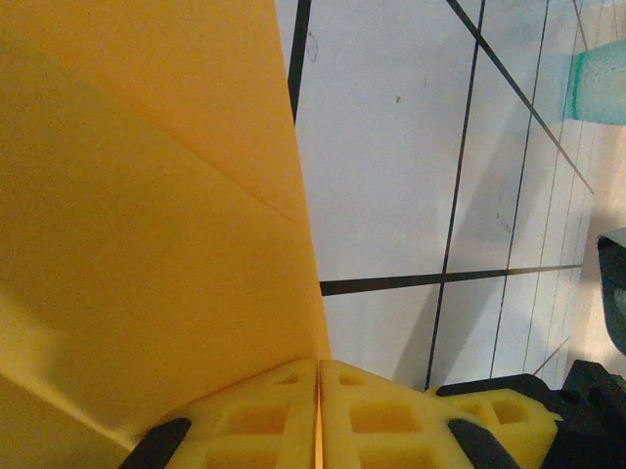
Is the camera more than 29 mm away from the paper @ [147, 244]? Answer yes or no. Yes
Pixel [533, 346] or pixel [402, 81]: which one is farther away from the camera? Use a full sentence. In terms of distance to the camera, between pixel [533, 346] and pixel [402, 81] the larger belongs to pixel [533, 346].
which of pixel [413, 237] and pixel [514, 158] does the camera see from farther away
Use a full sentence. Seen from the camera, of pixel [413, 237] and pixel [514, 158] the further one is pixel [514, 158].
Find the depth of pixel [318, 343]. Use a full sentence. Pixel [318, 343] lies at roughly 98 mm from the camera.
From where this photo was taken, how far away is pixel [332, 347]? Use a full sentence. The estimated depth of pixel [332, 347] from the camera is 108 mm.
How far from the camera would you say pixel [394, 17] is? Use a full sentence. Pixel [394, 17] sits 110 mm from the camera.
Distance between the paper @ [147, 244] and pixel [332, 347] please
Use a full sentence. Measured point to point, the paper @ [147, 244] and pixel [332, 347] are 65 mm apart.
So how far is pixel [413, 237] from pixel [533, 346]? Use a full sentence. A straight line from pixel [413, 237] to pixel [533, 346] would be 275 mm long.
